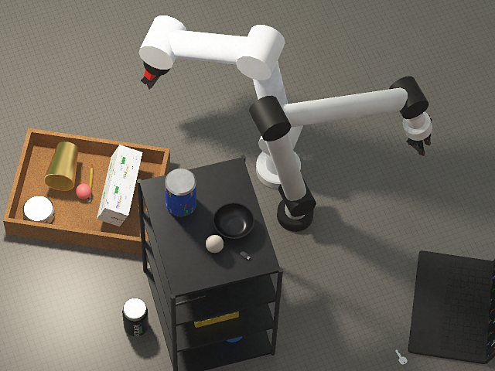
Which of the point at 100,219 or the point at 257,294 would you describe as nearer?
the point at 257,294

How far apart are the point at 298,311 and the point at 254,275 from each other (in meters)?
0.515

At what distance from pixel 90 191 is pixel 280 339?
0.672m

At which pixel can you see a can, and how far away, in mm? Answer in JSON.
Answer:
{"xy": [39, 209], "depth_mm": 4241}

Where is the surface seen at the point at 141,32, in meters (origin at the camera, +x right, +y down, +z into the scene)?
(-0.312, -0.454, 4.596)

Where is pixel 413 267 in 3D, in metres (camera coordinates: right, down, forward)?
(0.450, 0.222, 4.223)

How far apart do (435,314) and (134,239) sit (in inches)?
32.64

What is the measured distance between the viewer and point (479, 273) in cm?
420.3

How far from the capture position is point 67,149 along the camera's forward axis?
4266mm

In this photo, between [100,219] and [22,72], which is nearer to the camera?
[100,219]

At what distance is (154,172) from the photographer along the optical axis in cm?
435.0

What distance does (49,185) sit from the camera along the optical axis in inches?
168.18

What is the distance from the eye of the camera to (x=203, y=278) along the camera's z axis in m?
3.654

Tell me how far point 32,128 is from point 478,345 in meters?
1.357

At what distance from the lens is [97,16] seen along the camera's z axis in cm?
462.0

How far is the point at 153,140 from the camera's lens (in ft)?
14.459

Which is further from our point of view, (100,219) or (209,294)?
(100,219)

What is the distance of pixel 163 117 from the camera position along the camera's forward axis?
175.09 inches
